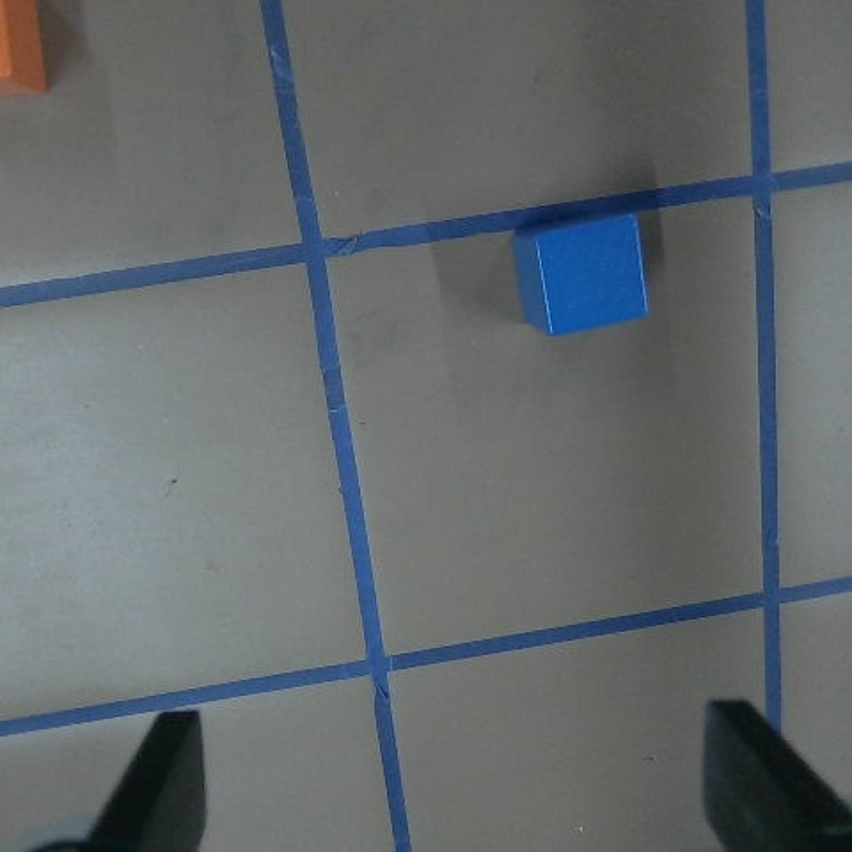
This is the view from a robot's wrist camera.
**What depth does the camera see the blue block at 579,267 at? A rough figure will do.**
38 cm.

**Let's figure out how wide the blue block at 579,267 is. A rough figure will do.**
6 cm.

